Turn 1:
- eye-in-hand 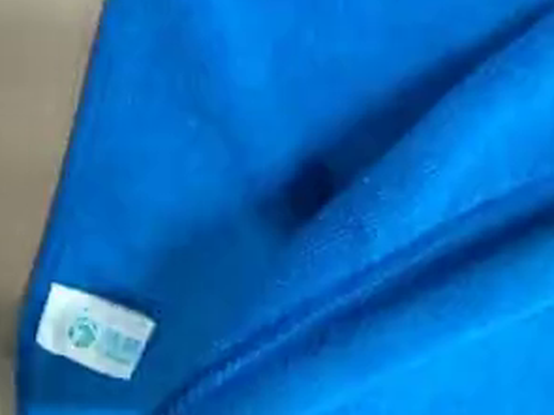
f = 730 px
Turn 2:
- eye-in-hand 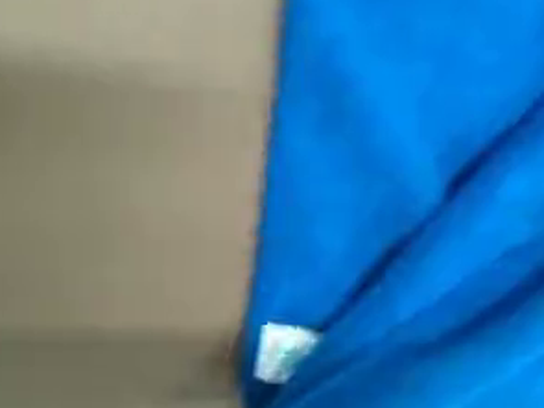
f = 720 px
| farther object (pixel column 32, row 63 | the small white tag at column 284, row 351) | the small white tag at column 284, row 351 |
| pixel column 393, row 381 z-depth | 27.8 centimetres |
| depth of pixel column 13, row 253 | 23.3 centimetres |
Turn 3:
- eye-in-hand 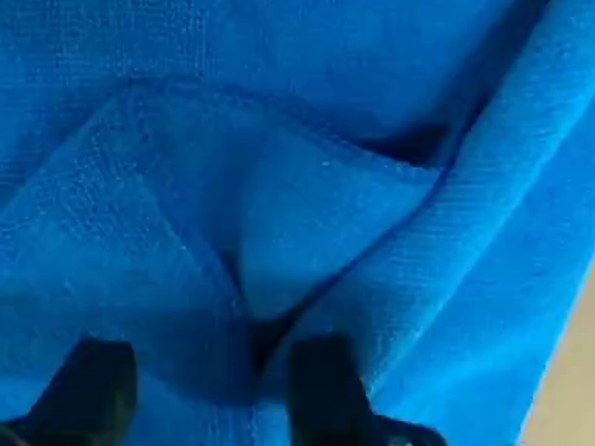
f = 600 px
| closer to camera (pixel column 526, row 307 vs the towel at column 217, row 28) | the towel at column 217, row 28 |
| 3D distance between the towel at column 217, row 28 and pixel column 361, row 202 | 5.8 centimetres |
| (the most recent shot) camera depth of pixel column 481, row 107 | 17.0 centimetres |
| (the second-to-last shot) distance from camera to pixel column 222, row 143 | 23.8 centimetres |
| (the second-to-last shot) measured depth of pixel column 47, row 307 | 24.1 centimetres |
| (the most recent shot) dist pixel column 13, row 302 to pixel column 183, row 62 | 8.2 centimetres |
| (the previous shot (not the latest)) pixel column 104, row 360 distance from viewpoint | 25.2 centimetres |
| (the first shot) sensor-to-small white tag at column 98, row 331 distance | 22.3 centimetres |
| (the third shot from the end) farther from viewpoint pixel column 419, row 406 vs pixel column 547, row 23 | pixel column 419, row 406 |
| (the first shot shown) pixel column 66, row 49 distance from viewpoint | 19.2 centimetres |
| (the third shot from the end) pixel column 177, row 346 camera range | 23.7 centimetres |
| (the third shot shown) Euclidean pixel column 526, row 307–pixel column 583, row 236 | 3.0 centimetres |
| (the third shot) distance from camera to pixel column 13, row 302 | 16.4 centimetres |
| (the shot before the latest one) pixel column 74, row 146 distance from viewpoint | 22.7 centimetres |
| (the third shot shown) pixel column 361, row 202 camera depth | 16.0 centimetres |
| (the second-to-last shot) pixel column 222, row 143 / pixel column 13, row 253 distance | 7.4 centimetres |
